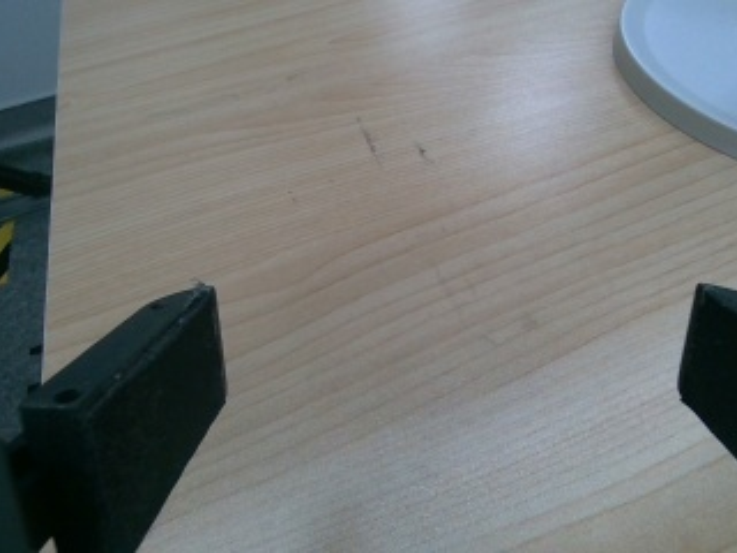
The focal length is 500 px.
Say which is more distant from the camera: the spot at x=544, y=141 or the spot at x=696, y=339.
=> It would be the spot at x=544, y=141.
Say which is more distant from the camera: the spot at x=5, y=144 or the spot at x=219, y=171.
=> The spot at x=5, y=144 is further away.
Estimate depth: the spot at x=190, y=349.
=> Roughly 82 mm.
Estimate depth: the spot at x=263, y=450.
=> Estimated at 159 mm.
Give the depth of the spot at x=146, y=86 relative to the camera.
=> Maybe 295 mm.
